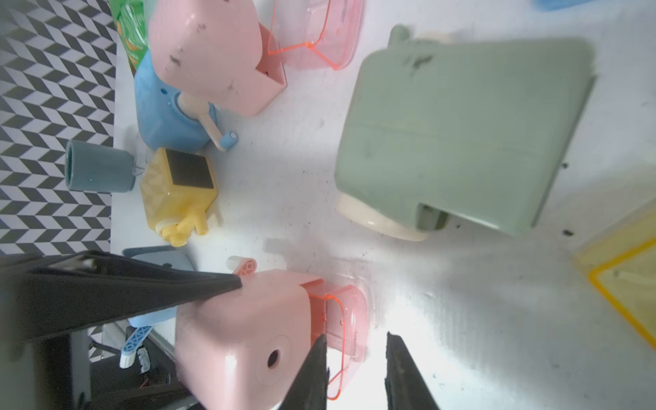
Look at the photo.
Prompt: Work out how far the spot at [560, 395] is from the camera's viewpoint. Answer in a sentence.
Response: In camera coordinates, the spot at [560, 395] has a depth of 9.8cm.

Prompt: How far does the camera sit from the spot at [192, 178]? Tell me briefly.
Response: The spot at [192, 178] lies at roughly 22.9cm from the camera.

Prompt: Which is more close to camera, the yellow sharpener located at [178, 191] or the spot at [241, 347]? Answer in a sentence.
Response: Looking at the yellow sharpener located at [178, 191] and the spot at [241, 347], the camera sits closer to the spot at [241, 347].

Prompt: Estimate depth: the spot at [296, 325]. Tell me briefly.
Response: The camera depth at the spot at [296, 325] is 12.6cm.

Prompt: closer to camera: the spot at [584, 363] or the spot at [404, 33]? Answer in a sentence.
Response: Checking the spot at [584, 363] against the spot at [404, 33], the one with less depth is the spot at [584, 363].

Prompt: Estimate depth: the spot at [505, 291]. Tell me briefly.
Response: From the lens, the spot at [505, 291] is about 10.9cm away.

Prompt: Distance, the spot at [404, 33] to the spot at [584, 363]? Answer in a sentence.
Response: Measured point to point, the spot at [404, 33] and the spot at [584, 363] are 17.4cm apart.

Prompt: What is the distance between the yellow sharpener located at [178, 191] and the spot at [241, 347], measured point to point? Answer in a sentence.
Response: distance from the yellow sharpener located at [178, 191] to the spot at [241, 347] is roughly 17.3cm

